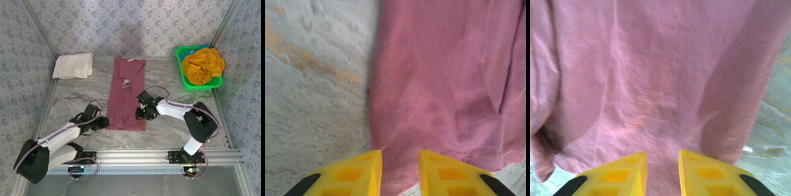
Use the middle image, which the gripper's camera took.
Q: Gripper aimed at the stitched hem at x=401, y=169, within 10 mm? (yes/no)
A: no
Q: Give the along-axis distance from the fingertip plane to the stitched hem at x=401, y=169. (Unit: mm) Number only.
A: 16
